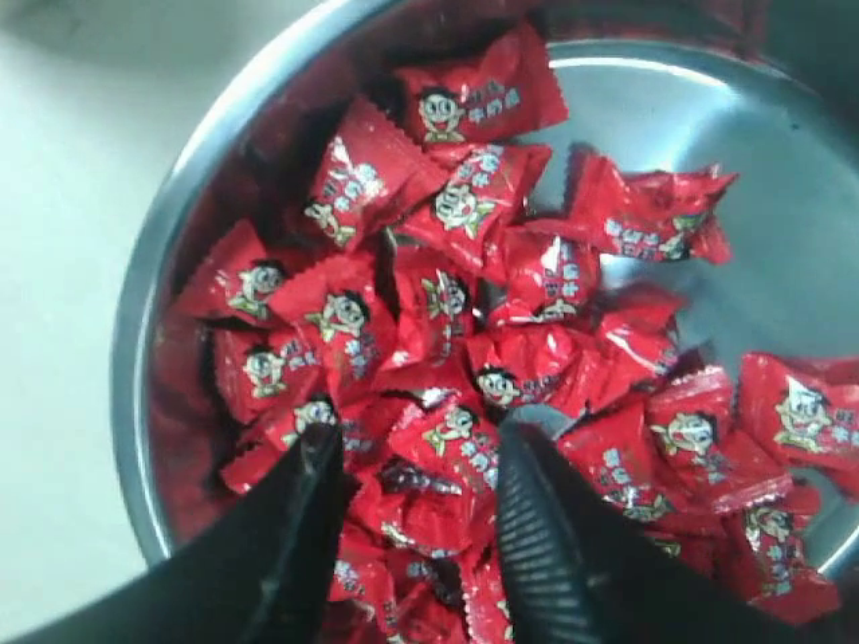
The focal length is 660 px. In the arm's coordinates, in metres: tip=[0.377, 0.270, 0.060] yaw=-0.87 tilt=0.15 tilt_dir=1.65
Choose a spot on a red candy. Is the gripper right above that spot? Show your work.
Red candy: at (499, 94)
Spot straight below the gripper: (448, 364)
Offset right in the image: about 0.010 m
Offset up in the image: about 0.068 m
Image right, in the arm's axes = (cos(yaw), sin(yaw)) = (cos(-0.87), sin(-0.87)) = (0.645, -0.764)
Image up, in the arm's axes = (-sin(yaw), cos(yaw)) = (0.764, 0.645)
Move = offset right * image right + offset up * image up = 0.010 * (0.645, -0.764) + 0.068 * (0.764, 0.645) = (0.058, 0.036) m
New position = tip + move = (0.377, 0.270) + (0.058, 0.036) = (0.435, 0.306) m
Length of the move = sqrt(0.058^2 + 0.036^2) = 0.068 m
Lined up (within 0.02 m)? 0.068 >= 0.02, so no
